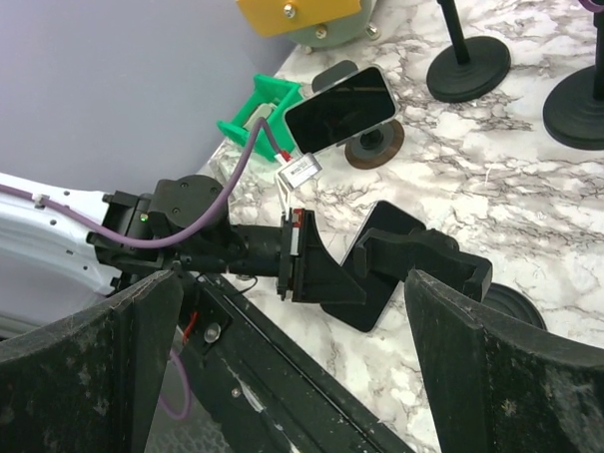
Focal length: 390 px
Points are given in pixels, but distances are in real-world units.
The direct distance between the spot at (62, 439) and the spot at (303, 232) works out to 0.34 meters.
Checking the spot at (42, 142) against the spot at (97, 437), the farther from the camera turns out to be the spot at (42, 142).
Along the viewing axis, the spot at (303, 232) lies beyond the spot at (121, 414) by 0.31 meters.
As far as I can tell, the spot at (242, 44) is 0.83 meters from the camera.
Of the two, the spot at (145, 272) and the spot at (62, 439), the farther is the spot at (145, 272).
